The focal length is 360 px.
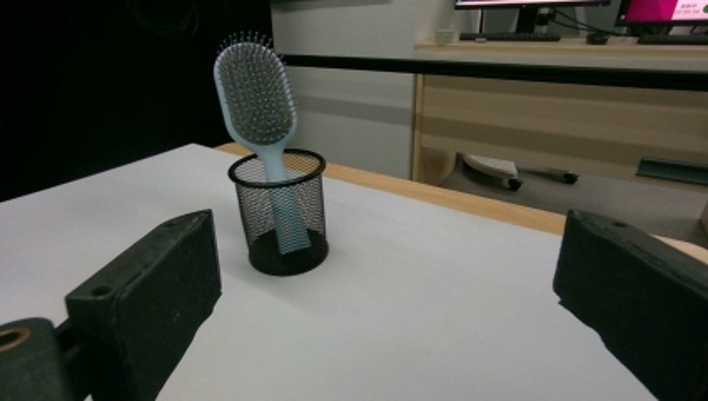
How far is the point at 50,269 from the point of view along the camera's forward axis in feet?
1.185

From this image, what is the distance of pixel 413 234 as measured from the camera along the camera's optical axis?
408 millimetres

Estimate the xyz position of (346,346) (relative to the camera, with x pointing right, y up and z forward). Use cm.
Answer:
(-0.5, -11.0, 27.1)

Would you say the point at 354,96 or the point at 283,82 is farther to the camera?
the point at 354,96

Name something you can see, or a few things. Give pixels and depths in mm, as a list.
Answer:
- brush (259, 101): 353 mm

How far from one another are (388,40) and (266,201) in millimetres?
1330

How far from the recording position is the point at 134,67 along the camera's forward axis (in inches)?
42.47

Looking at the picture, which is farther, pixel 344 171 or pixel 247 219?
pixel 344 171

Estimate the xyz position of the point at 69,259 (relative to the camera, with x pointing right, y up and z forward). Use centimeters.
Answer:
(-29.7, -6.3, 37.6)

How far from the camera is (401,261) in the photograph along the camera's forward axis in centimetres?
36.4

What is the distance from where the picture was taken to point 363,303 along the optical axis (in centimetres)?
31.1

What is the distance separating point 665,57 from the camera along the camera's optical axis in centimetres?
100.9

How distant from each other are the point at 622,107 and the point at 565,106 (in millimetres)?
161

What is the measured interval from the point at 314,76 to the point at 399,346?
5.364 feet

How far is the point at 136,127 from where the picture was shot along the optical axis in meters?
1.116

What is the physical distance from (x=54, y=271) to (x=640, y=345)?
0.459 m

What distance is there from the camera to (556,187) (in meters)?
1.905

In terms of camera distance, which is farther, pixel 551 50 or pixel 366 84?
pixel 366 84
